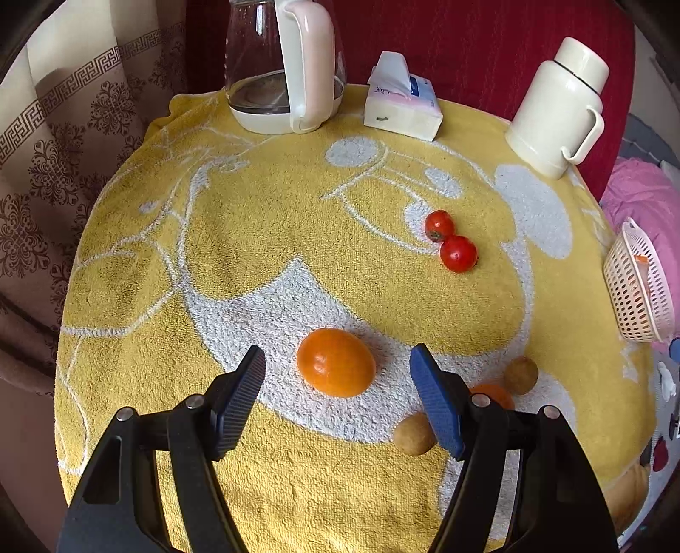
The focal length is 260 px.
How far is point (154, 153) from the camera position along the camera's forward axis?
0.229 metres

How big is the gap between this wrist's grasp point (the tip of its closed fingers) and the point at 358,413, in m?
0.051

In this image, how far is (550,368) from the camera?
0.525 ft

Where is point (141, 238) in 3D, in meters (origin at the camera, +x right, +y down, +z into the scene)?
(-0.179, -0.038, 0.188)

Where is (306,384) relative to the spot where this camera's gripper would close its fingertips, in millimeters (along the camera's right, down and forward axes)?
(-19, 30, 21)

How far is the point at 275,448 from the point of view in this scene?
5.14 inches

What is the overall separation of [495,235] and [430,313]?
0.379ft

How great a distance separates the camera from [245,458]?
125mm

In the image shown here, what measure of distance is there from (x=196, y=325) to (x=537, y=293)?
28.8cm

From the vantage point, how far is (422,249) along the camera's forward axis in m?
0.204

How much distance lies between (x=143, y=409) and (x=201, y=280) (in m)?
0.106

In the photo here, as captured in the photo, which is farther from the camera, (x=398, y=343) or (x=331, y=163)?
(x=331, y=163)

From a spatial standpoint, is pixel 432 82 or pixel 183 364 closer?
pixel 183 364

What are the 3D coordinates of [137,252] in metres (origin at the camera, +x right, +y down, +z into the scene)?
(-0.177, -0.025, 0.181)

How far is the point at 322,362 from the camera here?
0.129 m

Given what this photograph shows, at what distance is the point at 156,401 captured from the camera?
132 mm

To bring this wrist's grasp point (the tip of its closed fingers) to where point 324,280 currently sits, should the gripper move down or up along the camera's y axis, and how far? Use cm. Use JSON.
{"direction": "up", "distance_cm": 3.4}

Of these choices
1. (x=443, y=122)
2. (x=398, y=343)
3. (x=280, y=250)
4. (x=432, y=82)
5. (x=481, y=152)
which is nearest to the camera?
(x=398, y=343)

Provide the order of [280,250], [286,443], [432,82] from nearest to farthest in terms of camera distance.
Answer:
[286,443], [280,250], [432,82]

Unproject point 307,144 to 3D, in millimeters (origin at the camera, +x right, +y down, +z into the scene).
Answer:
(-33, -146, 255)

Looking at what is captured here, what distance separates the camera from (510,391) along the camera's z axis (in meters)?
0.145

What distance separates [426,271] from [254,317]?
132 millimetres

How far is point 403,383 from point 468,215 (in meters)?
0.169

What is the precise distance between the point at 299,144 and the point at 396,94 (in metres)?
0.130

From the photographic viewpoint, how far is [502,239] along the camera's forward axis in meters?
0.216

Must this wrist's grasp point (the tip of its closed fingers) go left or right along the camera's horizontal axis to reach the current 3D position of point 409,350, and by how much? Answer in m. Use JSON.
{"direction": "right", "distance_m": 0.049}

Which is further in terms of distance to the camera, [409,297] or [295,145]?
[295,145]
